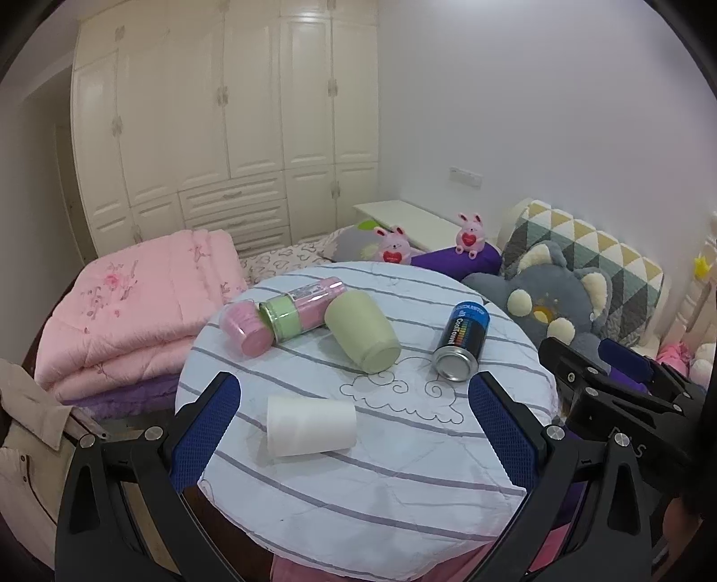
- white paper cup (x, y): column 309, row 425
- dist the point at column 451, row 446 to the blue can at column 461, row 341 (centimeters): 13.1
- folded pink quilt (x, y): column 134, row 313
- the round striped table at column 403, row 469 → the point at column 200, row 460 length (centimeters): 23.8
